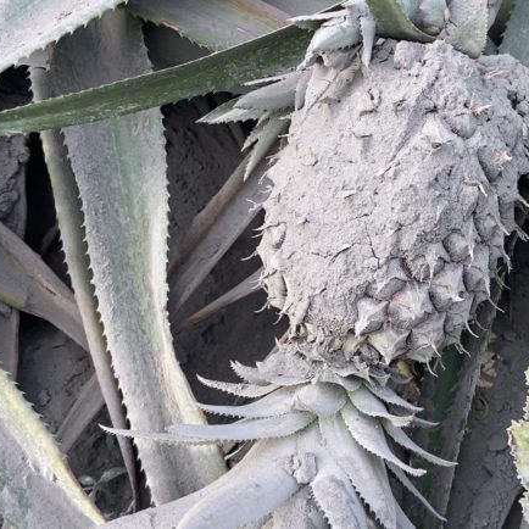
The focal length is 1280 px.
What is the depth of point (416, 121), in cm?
55.2
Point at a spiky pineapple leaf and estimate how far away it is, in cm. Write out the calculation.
Location: (132, 250)
Edge pixels: (95, 23), (172, 499)
Span in the image = √((172 - 95)² + (499 - 23)²) = 482 px
Real span ≈ 23.0 cm
Distance = focal length · real span / span in the image = 1280 · 23.0 / 482 = 61.1 cm
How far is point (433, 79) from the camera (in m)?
0.56
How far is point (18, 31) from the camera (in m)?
0.60
